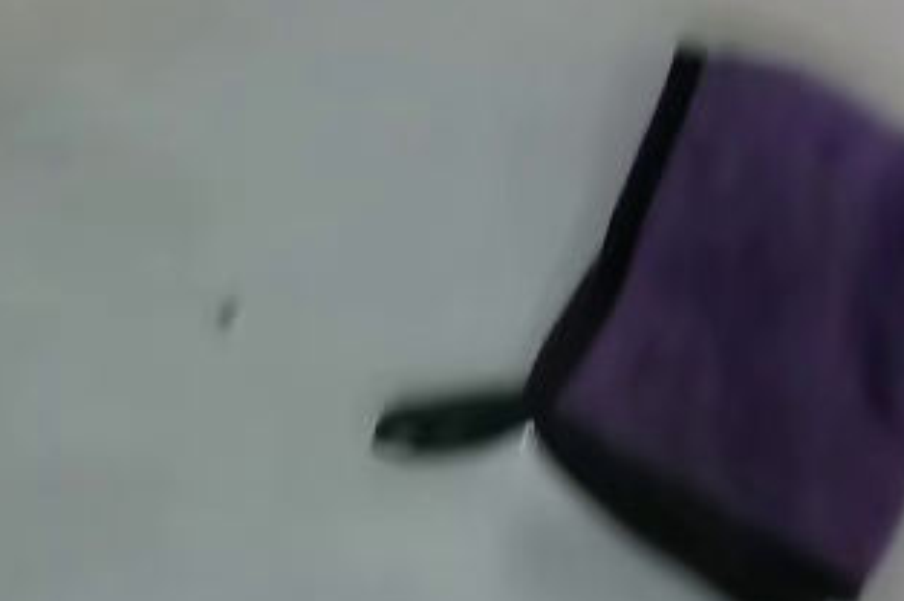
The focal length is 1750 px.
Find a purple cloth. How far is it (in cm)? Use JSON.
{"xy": [818, 258], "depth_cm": 45.1}
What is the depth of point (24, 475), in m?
0.510
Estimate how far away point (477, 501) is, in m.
0.484
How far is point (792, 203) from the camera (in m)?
0.445
